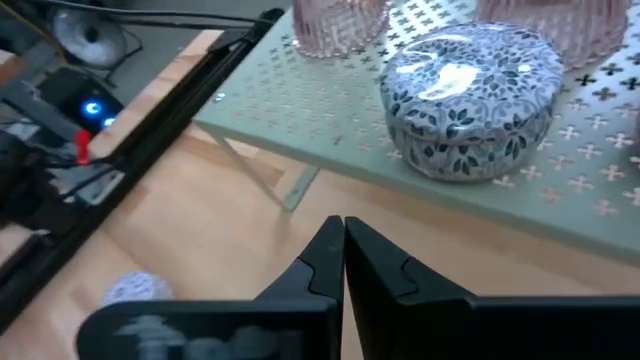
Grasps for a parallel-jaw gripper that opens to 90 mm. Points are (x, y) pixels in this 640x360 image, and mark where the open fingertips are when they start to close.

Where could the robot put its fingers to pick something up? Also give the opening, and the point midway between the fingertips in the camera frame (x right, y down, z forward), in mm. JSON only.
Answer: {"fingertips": [[366, 124], [585, 113]], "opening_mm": 87, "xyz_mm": [63, -26, 142]}

